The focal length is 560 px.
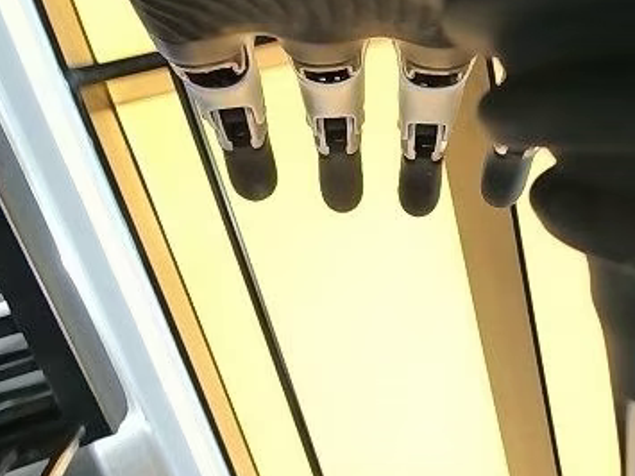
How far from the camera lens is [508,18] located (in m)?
0.063

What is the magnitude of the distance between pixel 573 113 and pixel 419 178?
0.113m

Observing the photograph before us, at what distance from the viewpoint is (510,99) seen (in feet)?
0.221

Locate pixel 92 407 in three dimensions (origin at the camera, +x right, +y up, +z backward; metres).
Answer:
(-0.116, -0.088, -0.293)

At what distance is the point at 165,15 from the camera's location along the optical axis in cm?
9.3

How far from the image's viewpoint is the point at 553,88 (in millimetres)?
61

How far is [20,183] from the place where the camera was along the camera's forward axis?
0.984 ft

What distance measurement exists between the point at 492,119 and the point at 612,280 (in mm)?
25

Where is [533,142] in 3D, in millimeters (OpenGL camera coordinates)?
(26, 11, -68)

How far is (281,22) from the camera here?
0.295ft

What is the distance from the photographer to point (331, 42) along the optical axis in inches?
3.71

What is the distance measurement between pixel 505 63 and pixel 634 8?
16mm

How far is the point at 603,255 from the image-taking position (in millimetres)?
63

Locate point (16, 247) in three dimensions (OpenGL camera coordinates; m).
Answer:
(-0.140, -0.006, -0.278)

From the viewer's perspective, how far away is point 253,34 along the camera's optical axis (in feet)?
0.330

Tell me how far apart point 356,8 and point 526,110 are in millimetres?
31
